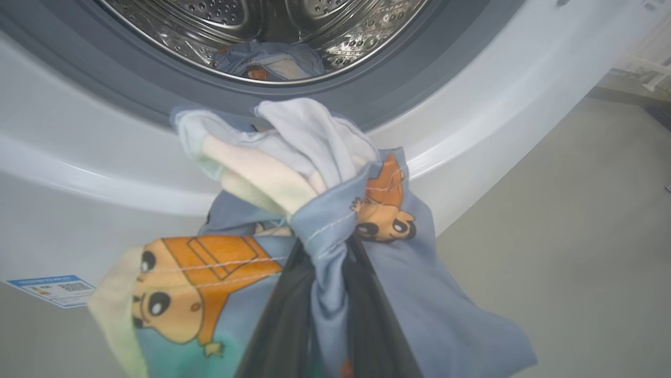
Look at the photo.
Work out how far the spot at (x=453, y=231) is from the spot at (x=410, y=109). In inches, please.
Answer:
roughly 16.5 in
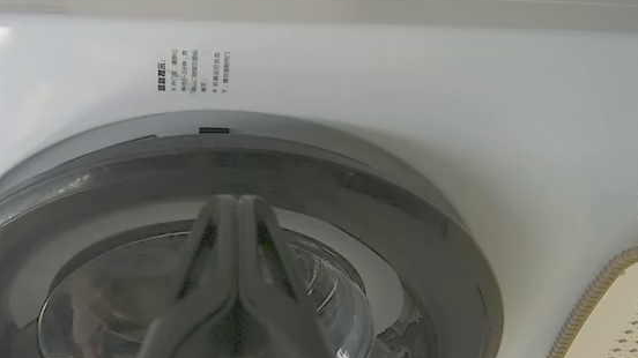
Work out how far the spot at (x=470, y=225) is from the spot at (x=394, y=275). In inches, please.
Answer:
roughly 2.8 in
